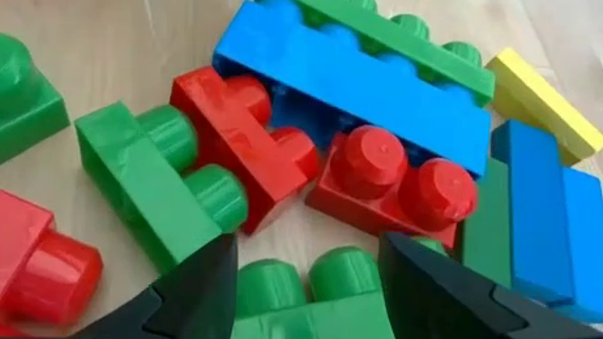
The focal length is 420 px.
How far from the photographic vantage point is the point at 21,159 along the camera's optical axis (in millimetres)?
160

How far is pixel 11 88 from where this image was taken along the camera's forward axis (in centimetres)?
13.9

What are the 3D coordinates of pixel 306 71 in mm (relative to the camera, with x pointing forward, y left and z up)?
(184, -2, 42)

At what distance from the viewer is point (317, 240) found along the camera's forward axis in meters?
0.183

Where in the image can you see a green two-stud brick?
(311, 299)

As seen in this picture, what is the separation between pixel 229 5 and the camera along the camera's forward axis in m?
0.232

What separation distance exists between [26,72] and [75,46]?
0.054 m

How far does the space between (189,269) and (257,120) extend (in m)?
0.105

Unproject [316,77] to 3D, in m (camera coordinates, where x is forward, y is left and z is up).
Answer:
(0.185, -0.006, 0.039)

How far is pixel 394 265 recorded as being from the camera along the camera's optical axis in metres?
0.094

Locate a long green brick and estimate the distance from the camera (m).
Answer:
(394,30), 0.215 m

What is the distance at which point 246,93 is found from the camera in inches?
6.88

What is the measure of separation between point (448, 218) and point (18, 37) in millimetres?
203

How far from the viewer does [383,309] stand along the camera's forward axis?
146 millimetres

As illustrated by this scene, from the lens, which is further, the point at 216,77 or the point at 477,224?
the point at 477,224

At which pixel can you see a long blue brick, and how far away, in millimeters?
[354, 77], 191 millimeters

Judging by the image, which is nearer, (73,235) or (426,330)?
(426,330)

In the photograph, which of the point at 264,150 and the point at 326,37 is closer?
the point at 264,150

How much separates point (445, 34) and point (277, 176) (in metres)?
0.180

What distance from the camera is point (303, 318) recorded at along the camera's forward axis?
137 millimetres
